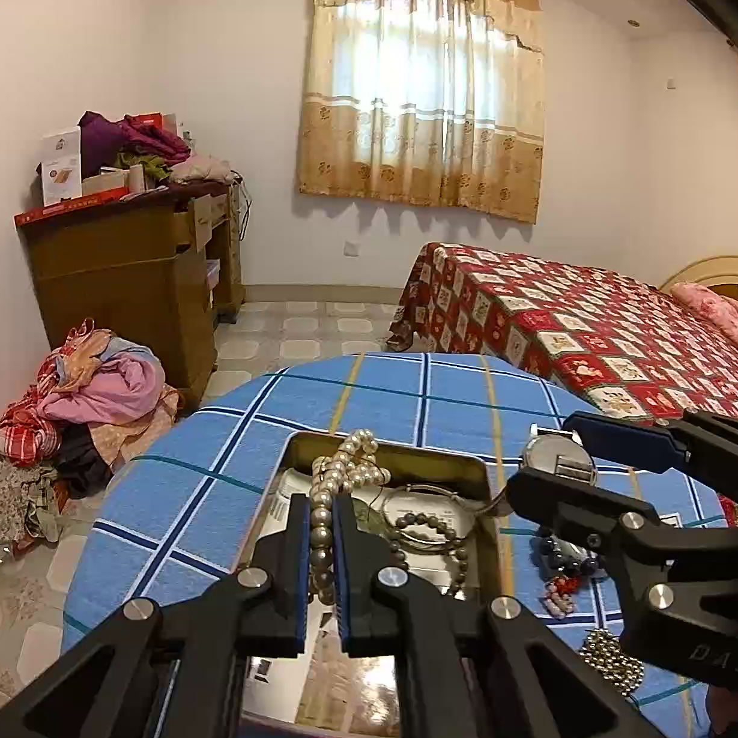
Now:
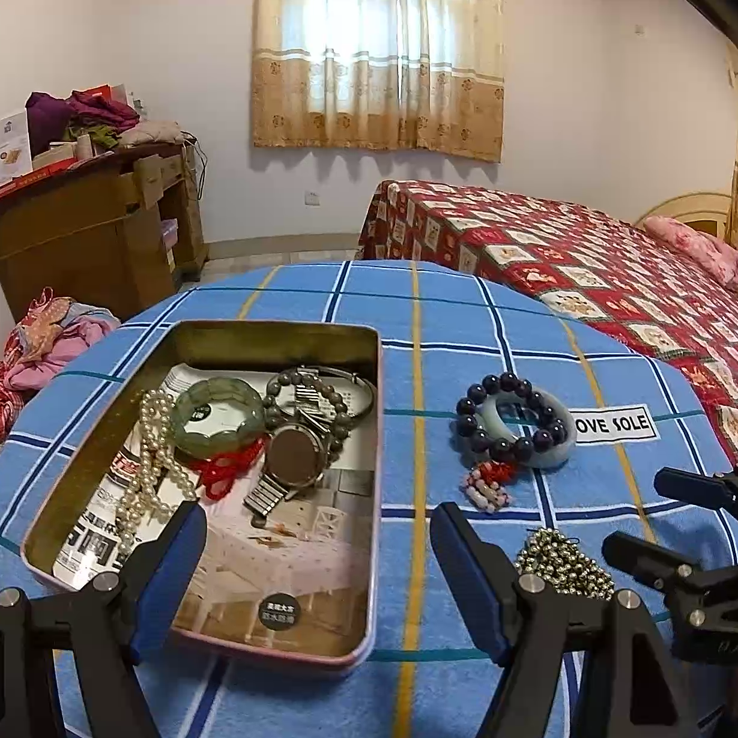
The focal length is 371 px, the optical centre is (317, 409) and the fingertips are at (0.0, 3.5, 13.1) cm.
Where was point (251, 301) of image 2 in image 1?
[344, 399]
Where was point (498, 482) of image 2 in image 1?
[568, 594]
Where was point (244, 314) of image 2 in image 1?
[340, 416]
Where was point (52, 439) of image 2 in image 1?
[159, 540]
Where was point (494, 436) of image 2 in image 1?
[567, 556]
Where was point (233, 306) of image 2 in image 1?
[327, 403]
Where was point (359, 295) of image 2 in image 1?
[443, 401]
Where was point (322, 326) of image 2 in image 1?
[436, 453]
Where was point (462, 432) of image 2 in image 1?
[542, 551]
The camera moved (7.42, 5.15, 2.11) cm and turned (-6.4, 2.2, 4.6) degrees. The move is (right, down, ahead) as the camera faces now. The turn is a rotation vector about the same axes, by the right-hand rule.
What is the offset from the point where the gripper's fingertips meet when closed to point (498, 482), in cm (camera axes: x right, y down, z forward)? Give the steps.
Match in image 1: (568, 594)
Lens distortion: too large to triangulate
Depth by eye ≈ 19.0 cm
Right of the camera ≈ 10.3 cm
Down from the camera ≈ 4.1 cm
From the fingertips = (right, down, depth) - fingertips = (10.3, 4.1, 19.0) - (0.0, 3.5, 13.1) = (10.3, 0.6, 5.9) cm
Is that point where the fingertips would close? no
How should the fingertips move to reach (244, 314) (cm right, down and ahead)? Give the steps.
Match in image 1: (340, 416)
Lens distortion: small
With the camera's turn undone = (340, 416) rotated by (6.4, -2.2, -4.6) degrees = (325, 373)
Disparity in x = 325 - 244 = 81 px
Pixels from centre = 325 - 317 = 8 px
Depth = (focal length · move right - pixels from centre · move ahead) / disparity = (371 · 7.42 - 8 · 2.11) / 81 = (2752.82 - 16.88) / 81 = 2735.94 / 81 = 33.8 cm
Right of the camera ≈ -6.9 cm
Down from the camera ≈ -8.9 cm
From the fingertips = (right, down, depth) - fingertips = (-6.9, -8.9, 33.8) - (0.0, 3.5, 13.1) = (-6.9, -12.4, 20.7) cm
Is that point where the fingertips would close? no
